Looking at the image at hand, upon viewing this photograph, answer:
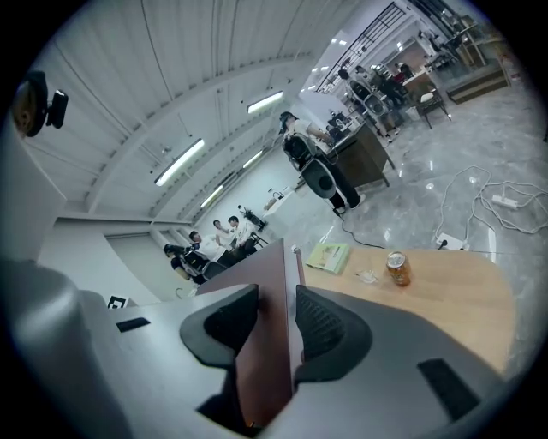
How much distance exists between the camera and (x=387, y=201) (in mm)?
1195

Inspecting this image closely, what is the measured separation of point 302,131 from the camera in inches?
54.00

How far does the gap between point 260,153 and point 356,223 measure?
5280mm

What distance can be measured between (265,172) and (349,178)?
4.497 m

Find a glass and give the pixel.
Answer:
[369, 276]

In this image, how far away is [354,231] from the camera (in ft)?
4.432

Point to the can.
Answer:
(396,267)

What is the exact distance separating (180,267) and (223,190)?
13.603 ft

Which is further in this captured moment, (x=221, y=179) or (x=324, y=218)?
(x=221, y=179)

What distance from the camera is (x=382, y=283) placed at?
14.13 inches

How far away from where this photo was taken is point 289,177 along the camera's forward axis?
593.2cm

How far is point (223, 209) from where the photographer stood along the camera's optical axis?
5.145 meters

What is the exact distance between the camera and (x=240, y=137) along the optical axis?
3736 mm

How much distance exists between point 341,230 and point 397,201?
0.741m

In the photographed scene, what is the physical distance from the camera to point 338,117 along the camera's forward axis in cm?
396.0

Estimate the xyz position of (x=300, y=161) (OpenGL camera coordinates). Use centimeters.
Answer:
(27.6, 73.8, -150.8)

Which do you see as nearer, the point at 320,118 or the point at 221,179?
the point at 320,118

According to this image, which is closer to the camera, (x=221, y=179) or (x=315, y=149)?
(x=315, y=149)

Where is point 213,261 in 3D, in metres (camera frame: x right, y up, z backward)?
(-0.982, -0.625, -1.812)
